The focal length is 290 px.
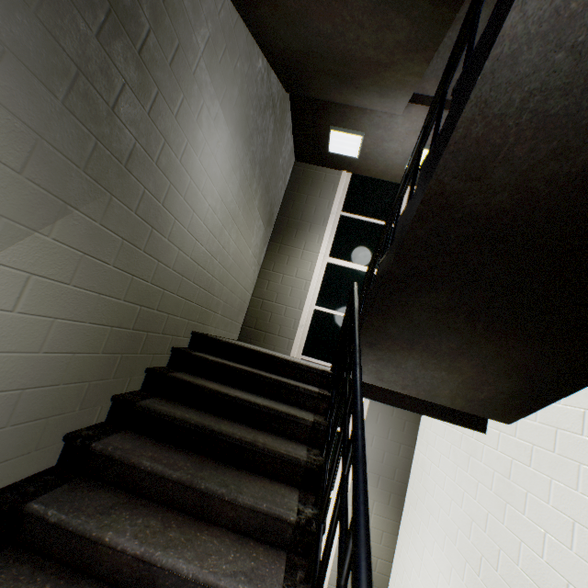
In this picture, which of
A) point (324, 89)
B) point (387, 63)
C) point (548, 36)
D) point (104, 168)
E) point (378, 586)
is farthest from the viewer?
point (378, 586)

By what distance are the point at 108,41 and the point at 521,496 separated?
3763mm

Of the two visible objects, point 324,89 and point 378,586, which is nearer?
point 324,89

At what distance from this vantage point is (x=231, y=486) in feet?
5.25

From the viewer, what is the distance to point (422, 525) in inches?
138

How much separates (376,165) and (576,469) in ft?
14.5

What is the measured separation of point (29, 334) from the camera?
1.29 metres

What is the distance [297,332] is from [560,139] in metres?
3.91

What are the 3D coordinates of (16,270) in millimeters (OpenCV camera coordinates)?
(-1096, -93, 1163)

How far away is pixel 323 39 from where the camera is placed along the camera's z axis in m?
2.31

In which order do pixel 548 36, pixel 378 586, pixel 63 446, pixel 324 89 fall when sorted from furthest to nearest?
pixel 378 586, pixel 324 89, pixel 63 446, pixel 548 36

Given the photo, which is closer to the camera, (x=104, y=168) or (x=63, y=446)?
(x=104, y=168)

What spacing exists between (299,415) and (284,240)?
134 inches

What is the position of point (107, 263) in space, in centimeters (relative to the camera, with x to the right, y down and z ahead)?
(-102, -17, 162)

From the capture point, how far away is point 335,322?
16.0 feet

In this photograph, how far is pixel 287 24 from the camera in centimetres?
222

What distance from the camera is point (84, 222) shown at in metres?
1.41

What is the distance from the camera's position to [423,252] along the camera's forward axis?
1.54 metres

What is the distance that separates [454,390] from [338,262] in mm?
3035

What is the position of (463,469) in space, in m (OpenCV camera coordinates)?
(1.74, 1.79, 3.01)

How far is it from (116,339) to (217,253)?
142 centimetres

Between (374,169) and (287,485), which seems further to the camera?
(374,169)

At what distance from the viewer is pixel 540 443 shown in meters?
2.18
